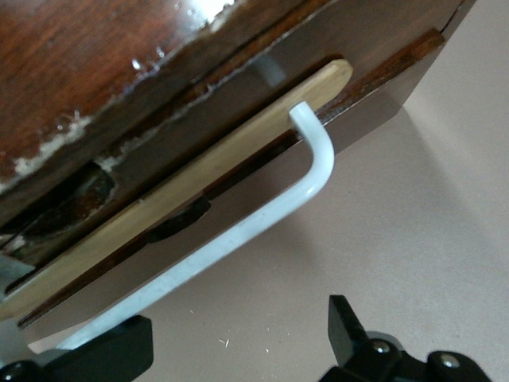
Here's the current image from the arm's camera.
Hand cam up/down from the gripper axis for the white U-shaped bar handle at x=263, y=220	Up.
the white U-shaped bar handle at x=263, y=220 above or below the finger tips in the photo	Above.
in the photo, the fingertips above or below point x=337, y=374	Above.
